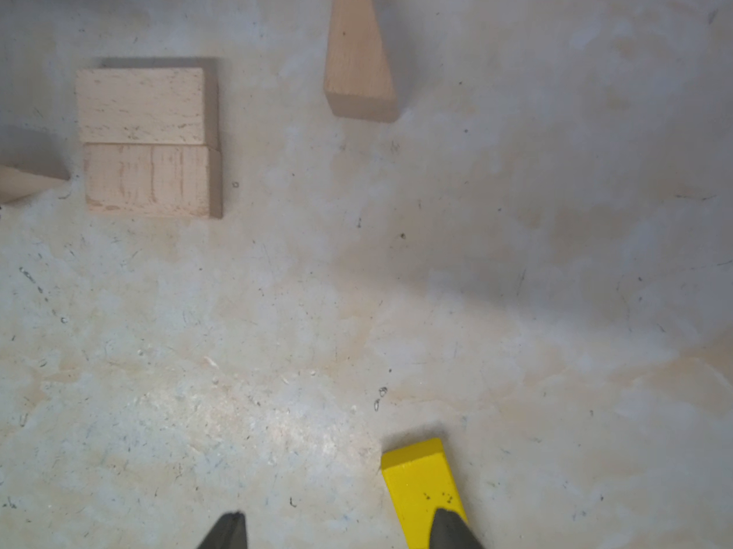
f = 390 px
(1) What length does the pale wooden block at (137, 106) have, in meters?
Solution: 0.061 m.
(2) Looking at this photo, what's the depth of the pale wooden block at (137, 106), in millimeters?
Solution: Maybe 167 mm.
